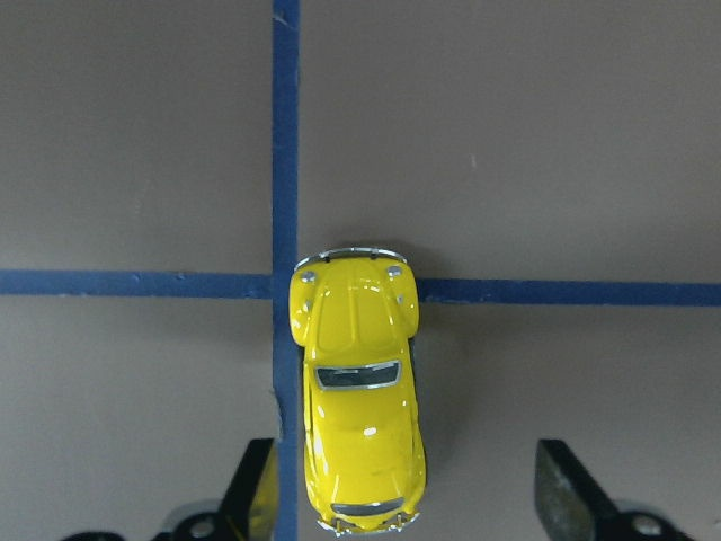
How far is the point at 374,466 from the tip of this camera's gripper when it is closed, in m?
0.02

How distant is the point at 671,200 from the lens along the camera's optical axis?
208 mm

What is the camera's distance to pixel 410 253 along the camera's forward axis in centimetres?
20.6

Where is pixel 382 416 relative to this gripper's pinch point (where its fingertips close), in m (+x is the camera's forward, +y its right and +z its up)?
(0.015, -0.006, 0.009)

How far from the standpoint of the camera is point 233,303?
0.21m

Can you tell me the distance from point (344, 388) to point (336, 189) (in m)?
0.08

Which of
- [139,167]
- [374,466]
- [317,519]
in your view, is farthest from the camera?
[317,519]

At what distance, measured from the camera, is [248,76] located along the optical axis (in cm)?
19.5

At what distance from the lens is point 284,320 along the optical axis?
208 mm

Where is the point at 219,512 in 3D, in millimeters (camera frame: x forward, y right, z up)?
(112, -31, -52)

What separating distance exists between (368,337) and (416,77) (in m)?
0.10

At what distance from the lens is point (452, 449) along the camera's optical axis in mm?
219

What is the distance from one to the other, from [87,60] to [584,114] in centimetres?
18.9

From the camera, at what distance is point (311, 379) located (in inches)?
6.97

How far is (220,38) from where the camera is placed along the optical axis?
0.19 m

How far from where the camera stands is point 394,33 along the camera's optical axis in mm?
195

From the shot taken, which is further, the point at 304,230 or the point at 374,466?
the point at 304,230

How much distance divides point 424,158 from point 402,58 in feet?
0.12

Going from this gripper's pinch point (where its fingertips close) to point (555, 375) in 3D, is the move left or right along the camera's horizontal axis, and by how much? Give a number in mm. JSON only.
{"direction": "right", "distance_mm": 67}

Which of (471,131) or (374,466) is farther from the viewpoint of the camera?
(471,131)

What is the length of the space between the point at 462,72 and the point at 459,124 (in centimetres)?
1.9

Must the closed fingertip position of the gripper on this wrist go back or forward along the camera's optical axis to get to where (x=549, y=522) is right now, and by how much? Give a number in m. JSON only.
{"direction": "back", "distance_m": 0.024}

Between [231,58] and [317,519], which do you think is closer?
[231,58]

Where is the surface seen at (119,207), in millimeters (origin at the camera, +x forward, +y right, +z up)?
(200, -94, 24)

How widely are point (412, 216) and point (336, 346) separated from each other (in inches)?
2.41

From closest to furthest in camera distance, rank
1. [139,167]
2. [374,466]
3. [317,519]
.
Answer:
[374,466] < [139,167] < [317,519]

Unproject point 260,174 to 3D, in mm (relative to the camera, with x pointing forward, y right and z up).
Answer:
(200, -40, 37)
